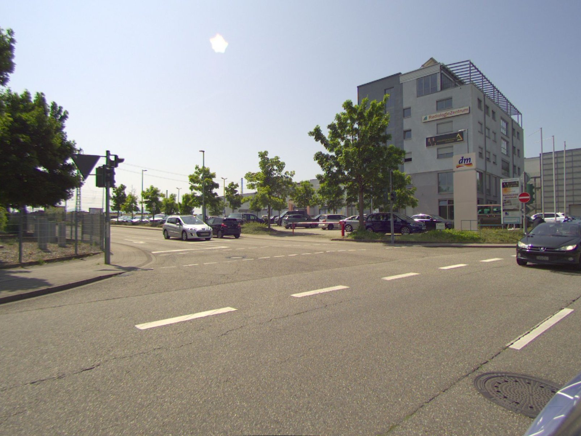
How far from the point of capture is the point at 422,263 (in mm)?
11533

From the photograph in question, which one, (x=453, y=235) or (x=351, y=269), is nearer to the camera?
(x=351, y=269)

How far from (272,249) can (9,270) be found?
29.9ft

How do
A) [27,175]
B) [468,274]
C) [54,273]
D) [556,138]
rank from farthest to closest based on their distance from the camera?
[556,138], [27,175], [468,274], [54,273]

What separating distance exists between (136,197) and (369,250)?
43853 mm

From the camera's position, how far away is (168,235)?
2369 centimetres

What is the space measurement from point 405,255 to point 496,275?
4550 millimetres

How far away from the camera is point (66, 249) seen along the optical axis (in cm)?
1336

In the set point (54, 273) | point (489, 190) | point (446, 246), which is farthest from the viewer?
point (489, 190)

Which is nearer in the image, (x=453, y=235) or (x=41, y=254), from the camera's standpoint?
(x=41, y=254)

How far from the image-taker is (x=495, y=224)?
86.0ft

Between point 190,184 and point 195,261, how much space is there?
27.7m

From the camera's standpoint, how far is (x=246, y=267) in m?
10.1

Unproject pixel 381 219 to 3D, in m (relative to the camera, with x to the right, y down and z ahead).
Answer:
(6.15, 0.14, 24.73)

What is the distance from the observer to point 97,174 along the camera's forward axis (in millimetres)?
11190

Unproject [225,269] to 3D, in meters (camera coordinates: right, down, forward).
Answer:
(-1.80, 1.36, 9.93)

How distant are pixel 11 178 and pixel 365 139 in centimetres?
2053

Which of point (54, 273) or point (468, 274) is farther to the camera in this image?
point (468, 274)

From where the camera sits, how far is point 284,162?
31.1 metres

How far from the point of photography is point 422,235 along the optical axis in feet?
69.7

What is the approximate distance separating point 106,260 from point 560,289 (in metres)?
11.8

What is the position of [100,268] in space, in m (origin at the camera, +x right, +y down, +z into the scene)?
(-5.23, 1.34, 9.77)

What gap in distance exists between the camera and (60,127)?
21266mm
